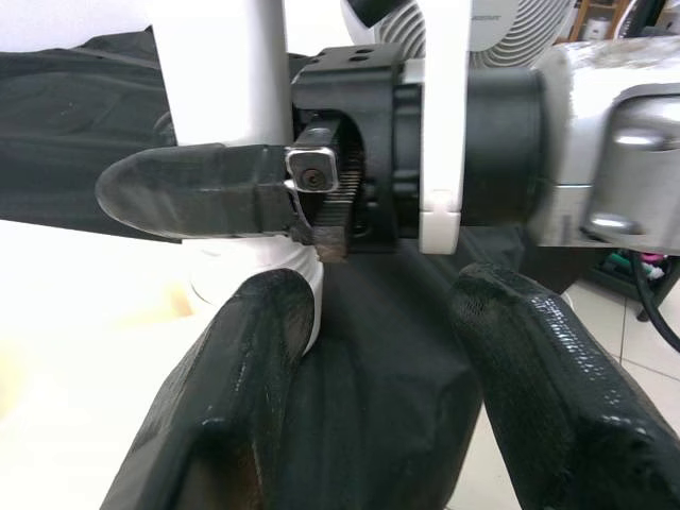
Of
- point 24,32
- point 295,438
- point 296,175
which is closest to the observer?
point 296,175

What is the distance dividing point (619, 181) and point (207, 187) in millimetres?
105

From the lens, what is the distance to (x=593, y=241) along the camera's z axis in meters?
0.12

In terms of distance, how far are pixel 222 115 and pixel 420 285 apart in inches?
6.51

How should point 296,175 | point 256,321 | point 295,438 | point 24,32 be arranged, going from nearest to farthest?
point 256,321 < point 296,175 < point 295,438 < point 24,32

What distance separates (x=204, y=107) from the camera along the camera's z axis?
13.0 centimetres

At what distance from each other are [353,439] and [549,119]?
0.15 metres

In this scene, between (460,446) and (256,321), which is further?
(460,446)

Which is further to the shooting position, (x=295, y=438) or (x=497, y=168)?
(x=295, y=438)

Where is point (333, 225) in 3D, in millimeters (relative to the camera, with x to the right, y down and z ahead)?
(-4, -6, 111)

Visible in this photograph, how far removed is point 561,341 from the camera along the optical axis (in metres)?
0.06

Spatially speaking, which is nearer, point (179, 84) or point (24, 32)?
point (179, 84)

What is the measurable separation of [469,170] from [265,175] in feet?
0.18

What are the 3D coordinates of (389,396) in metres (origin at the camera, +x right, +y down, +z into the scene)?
(0.020, 0.070, 0.203)

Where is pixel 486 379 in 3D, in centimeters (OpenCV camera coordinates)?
(2.6, 2.5, 8.1)

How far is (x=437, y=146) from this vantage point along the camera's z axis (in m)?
0.11

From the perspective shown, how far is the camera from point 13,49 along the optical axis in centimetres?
55.5

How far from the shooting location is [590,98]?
9.9 cm

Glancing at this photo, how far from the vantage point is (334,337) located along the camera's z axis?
0.743 feet

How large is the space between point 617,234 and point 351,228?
0.228 ft

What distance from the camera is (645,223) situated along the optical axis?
0.11 m

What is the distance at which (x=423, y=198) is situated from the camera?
0.11m

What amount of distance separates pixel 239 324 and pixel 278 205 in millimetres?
51
